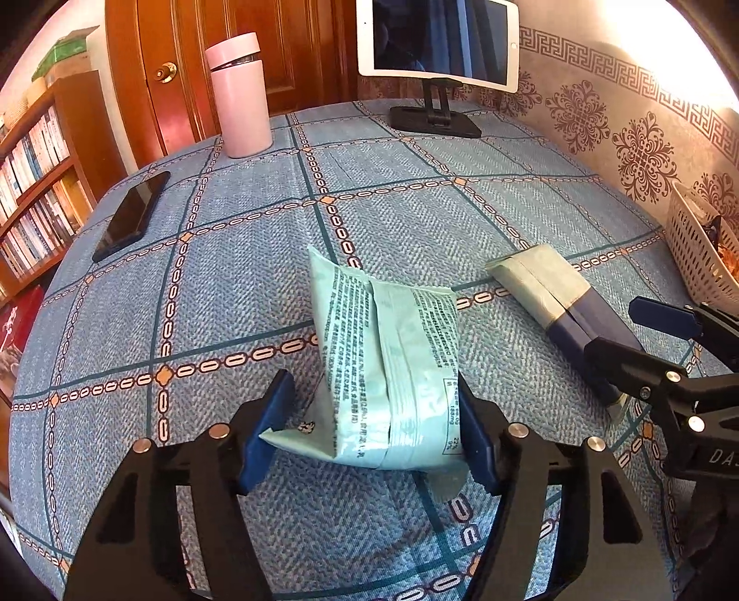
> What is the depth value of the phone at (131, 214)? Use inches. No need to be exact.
It's roughly 9 in from the lens.
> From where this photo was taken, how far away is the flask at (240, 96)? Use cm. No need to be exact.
Its depth is about 24 cm.
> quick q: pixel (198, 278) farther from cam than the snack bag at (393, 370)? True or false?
True.
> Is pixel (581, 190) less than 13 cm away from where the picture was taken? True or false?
False.
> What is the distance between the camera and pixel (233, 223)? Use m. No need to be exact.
Around 0.21 m.
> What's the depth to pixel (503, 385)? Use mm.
123 mm, roughly.
